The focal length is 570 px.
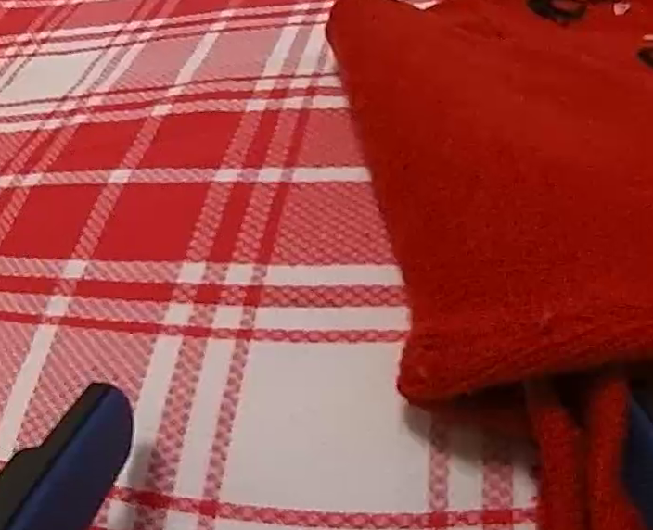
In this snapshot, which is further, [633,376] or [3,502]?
[633,376]

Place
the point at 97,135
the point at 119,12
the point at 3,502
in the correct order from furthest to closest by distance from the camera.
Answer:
the point at 119,12 > the point at 97,135 > the point at 3,502

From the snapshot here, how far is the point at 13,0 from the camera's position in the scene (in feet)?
0.98

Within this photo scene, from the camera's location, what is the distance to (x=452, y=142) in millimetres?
141

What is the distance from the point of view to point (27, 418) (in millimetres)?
122

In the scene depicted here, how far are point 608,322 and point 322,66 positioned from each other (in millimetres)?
151

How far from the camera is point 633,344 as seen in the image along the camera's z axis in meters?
0.10

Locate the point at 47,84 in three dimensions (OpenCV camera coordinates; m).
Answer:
(-0.126, -0.078, 0.225)

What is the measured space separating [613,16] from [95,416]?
0.809ft

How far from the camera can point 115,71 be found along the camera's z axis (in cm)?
22.4

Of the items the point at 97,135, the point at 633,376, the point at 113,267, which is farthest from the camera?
the point at 97,135

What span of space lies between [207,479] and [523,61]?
0.528ft

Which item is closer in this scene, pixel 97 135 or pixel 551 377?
pixel 551 377

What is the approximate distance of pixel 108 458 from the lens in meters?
0.10

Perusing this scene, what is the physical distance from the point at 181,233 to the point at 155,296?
2.2 centimetres

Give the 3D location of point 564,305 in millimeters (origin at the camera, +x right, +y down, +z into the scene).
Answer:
(45, 8, 102)

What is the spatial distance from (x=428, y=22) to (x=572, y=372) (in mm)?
139

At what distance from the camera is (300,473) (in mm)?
110

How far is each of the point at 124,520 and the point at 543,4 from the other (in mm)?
243

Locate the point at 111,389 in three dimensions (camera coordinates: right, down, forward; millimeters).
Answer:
(-42, 25, 104)

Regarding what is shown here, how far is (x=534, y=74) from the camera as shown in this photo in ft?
0.56

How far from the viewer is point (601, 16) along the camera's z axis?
0.21 m
